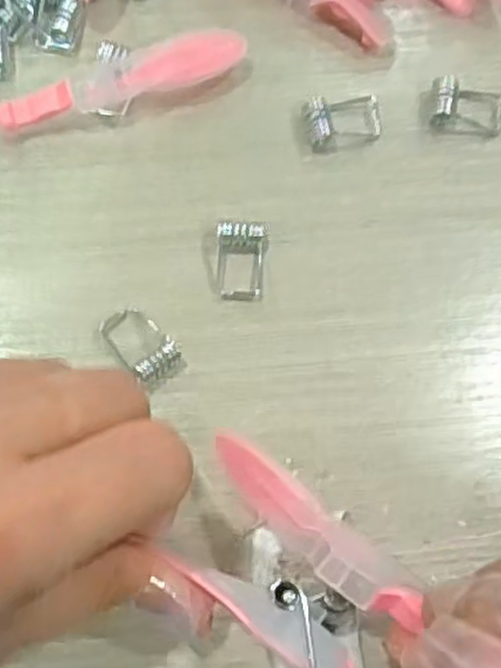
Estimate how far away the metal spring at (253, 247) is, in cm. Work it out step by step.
Opposite edges: (243, 221), (242, 301)
Actual size ≈ 2.3 cm
Size in pixels = √((243 - 242)² + (301 - 221)²) = 80 px
Focal length ≈ 760 px
Distance = focal length × actual size / size in pixels = 760 × 2.3 / 80 = 21.8 cm
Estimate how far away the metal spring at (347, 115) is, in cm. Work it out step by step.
Opposite edges: (300, 123), (381, 124)
Actual size ≈ 2.5 cm
Size in pixels = √((381 - 300)² + (124 - 123)²) = 81 px
Distance = focal length × actual size / size in pixels = 760 × 2.5 / 81 = 23.5 cm
